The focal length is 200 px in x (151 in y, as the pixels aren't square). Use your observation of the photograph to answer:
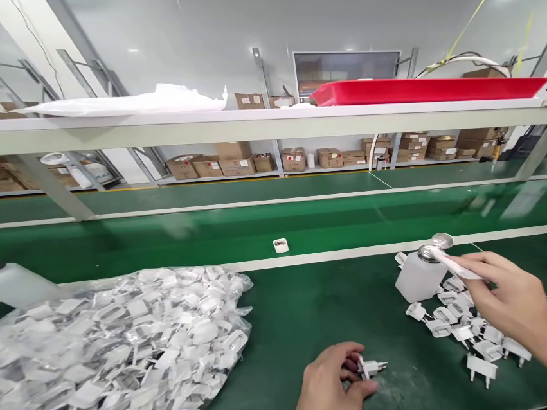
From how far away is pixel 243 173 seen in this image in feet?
10.979

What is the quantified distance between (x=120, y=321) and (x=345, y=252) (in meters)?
0.452

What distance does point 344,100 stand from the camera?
1.101 ft

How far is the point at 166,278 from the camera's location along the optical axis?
0.462m

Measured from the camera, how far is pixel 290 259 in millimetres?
481

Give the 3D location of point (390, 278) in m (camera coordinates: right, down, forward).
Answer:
(0.267, 0.226, 0.412)

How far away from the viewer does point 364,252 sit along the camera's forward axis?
1.516 ft

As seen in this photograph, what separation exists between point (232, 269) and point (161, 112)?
421mm

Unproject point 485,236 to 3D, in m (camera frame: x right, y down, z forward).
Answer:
(0.554, 0.110, 0.414)

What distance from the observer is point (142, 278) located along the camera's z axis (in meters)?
0.473

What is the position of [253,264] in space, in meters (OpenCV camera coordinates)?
(-0.043, 0.189, 0.497)

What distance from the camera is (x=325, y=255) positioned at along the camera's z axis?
472 mm

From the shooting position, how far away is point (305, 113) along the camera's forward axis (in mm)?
348

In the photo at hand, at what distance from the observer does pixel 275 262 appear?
1.598 feet
